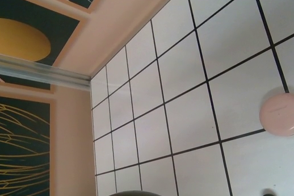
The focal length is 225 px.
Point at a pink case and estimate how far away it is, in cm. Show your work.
Location: (284, 113)
Edges: (285, 92), (285, 135)
Apparent size = 135 − 92 = 43 px
Real size ≈ 4.9 cm
Depth = focal length × real size ÷ apparent size = 225 × 4.9 ÷ 43 = 25.6 cm
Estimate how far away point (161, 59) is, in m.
0.449
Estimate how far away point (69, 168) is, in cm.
67.0
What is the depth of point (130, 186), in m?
0.502
